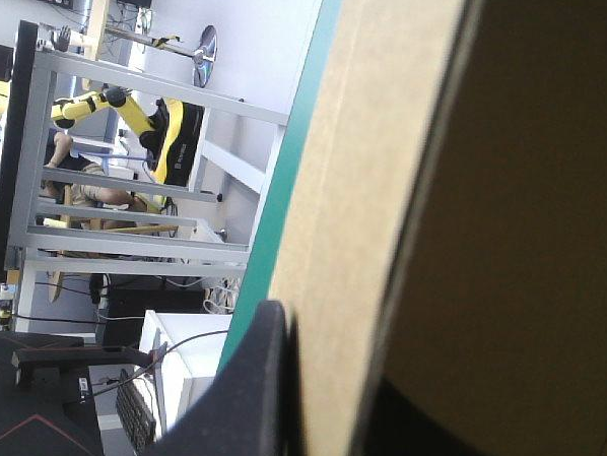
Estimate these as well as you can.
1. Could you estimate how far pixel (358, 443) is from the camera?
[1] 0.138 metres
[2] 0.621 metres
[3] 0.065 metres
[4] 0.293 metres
[3]
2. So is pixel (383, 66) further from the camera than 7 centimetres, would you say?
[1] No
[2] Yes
[2]
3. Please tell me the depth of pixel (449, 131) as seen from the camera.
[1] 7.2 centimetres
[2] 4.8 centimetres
[1]
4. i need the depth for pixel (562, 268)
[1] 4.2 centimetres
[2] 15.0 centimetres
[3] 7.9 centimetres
[3]
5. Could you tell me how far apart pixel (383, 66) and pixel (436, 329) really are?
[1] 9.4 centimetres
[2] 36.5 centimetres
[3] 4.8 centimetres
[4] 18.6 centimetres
[3]
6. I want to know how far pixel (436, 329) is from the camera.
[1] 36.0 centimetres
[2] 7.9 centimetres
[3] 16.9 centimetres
[2]
